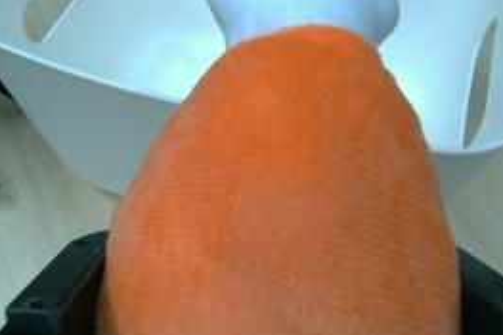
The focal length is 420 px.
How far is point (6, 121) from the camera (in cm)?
34.4
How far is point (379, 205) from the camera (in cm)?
6.1
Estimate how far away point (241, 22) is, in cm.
8.2
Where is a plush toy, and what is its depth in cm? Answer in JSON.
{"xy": [282, 265], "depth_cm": 5.8}
